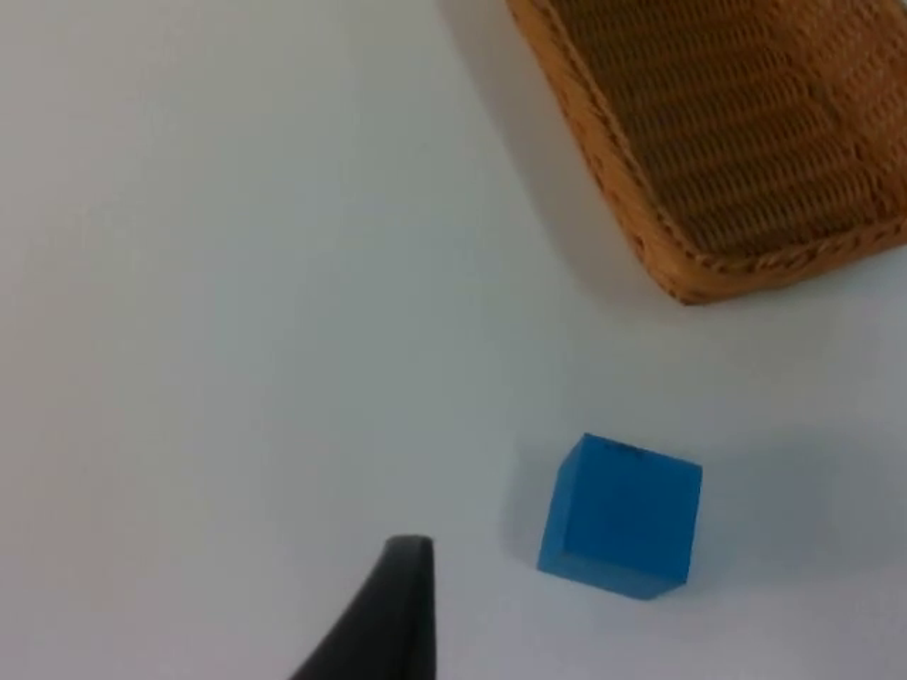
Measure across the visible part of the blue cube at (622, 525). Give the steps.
Actual span ≈ 6.1 cm
Edge pixels: (605, 588), (643, 449)
Span in pixels = √((643 - 605)² + (588 - 449)²) = 144 px
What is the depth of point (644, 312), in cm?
42.6
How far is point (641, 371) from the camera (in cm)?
41.2
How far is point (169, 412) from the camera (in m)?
0.38
